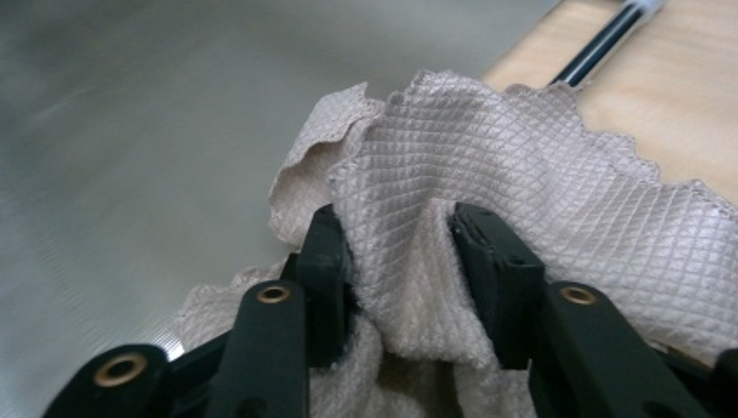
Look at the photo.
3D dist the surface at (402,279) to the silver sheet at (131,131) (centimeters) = 14.3
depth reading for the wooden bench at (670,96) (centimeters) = 13.7
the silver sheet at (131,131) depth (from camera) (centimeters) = 16.3
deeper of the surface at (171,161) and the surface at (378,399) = surface at (171,161)
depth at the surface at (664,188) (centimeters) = 9.5
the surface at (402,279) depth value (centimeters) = 8.8
